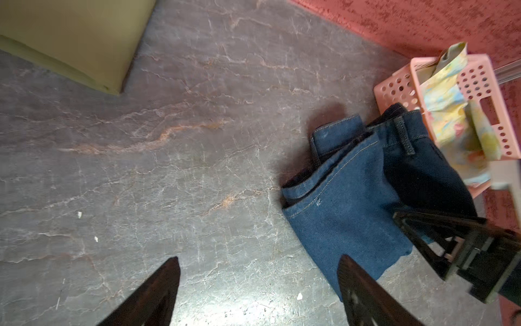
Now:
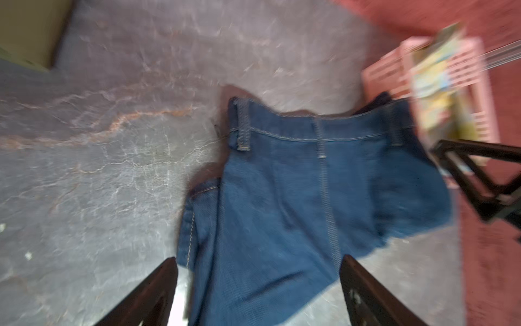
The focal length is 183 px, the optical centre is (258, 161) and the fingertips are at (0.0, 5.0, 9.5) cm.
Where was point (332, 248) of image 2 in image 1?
[353, 253]
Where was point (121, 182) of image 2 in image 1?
[166, 182]
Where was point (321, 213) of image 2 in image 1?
[338, 218]
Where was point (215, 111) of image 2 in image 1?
[241, 125]
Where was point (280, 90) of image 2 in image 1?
[298, 106]
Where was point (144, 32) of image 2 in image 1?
[187, 62]
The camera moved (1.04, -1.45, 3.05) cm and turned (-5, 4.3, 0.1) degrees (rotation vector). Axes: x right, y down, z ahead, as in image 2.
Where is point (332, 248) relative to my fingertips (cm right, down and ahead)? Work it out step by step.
Same point in image 1: (353, 253)
Lens distortion: small
Corrected for the turn = (353, 253) rotated by (5, -4.3, -0.1) degrees = (333, 231)
Parallax in y = 231 − 248 = -17 px
Pixels from centre = 231 − 161 = 70 px
Depth = (focal length × move down − pixels from centre × move ahead) ÷ parallax = (183 × (-1.45) − 70 × 3.05) ÷ (-17) = (-265.35 − 213.5) ÷ (-17) = -478.85 ÷ (-17) = 28.2 cm
Right of the camera ≈ 11.3 cm
Down from the camera ≈ 12.6 cm
From the fingertips = (right, down, depth) − fingertips = (11.3, 12.6, 28.2) − (0.0, 5.0, 9.5) = (11.3, 7.6, 18.7) cm
Between the fingers? no
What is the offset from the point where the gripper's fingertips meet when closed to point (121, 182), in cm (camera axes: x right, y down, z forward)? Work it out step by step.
Same point in image 1: (166, 182)
Lens distortion: small
Corrected for the turn = (166, 182) rotated by (5, -4.3, -0.1) degrees = (149, 167)
Parallax in x = 149 − 121 = 28 px
Pixels from centre = 149 − 258 = -109 px
Depth = (focal length × move right − pixels from centre × move ahead) ÷ parallax = (183 × 1.04 − (-109) × 3.05) ÷ 28 = (190.32 − (-332.45)) ÷ 28 = 522.77 ÷ 28 = 18.7 cm
Right of the camera ≈ -14.1 cm
Down from the camera ≈ 2.0 cm
From the fingertips = (right, down, depth) − fingertips = (-14.1, 2.0, 18.7) − (0.0, 5.0, 9.5) = (-14.1, -3.0, 9.2) cm
Between the fingers? no
